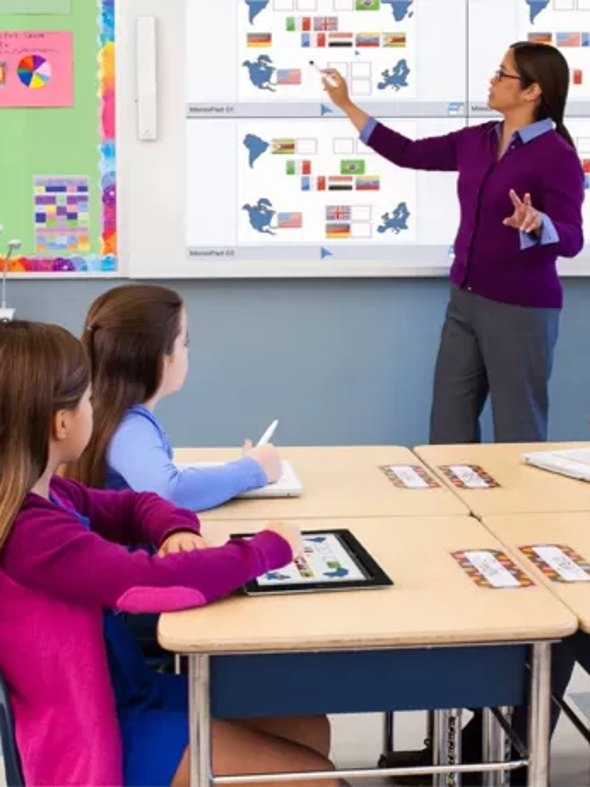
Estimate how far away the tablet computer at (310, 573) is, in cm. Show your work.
Edges: (241, 590), (392, 581)
Real size ≈ 21.4 cm
Apparent size = sqrt((392 - 241)^2 + (590 - 581)^2) = 151 px
Focal length ≈ 1430 px
Distance = focal length * real size / apparent size = 1430 * 21.4 / 151 = 202.7 cm
